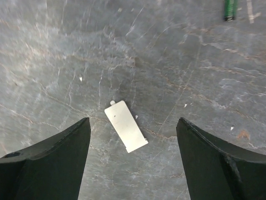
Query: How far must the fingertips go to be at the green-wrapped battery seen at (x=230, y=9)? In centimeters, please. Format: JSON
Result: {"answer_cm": 14.4}
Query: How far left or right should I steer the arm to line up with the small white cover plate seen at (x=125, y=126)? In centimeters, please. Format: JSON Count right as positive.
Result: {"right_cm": -0.9}
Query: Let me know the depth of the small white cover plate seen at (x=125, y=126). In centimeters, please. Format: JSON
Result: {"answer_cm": 20.0}
